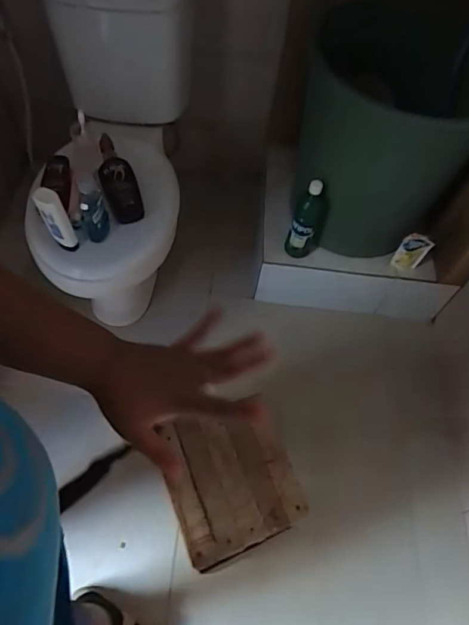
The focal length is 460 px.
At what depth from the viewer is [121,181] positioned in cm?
109.1

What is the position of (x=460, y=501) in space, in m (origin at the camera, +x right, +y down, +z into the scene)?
(0.555, 0.463, 1.125)

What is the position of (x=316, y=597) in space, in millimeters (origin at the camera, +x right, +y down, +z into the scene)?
(199, 693, 1114)

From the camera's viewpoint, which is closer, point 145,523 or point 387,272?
point 145,523

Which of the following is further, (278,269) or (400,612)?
(278,269)

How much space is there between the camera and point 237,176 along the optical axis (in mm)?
1627

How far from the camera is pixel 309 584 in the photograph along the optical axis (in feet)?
3.71

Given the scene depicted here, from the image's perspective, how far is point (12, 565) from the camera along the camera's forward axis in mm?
216

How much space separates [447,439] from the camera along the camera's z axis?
1.14 meters

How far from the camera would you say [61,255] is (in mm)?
1044

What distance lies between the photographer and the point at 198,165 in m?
1.55

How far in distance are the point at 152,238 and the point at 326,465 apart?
2.443 ft

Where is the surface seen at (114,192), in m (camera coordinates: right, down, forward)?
(-0.283, -0.282, 1.082)

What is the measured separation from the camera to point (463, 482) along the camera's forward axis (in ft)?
3.64

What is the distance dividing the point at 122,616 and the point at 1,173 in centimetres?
145.2

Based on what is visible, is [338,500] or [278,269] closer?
[338,500]

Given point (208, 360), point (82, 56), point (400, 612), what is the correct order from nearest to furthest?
point (208, 360) → point (400, 612) → point (82, 56)

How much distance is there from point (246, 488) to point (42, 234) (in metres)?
0.73

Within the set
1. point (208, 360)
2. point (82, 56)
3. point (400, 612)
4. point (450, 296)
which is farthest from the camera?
point (450, 296)

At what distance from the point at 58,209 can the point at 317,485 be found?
3.029 feet

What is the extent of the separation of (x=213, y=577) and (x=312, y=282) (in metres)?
0.84

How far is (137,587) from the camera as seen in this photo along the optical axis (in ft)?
3.51

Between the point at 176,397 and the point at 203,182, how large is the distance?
132.0cm
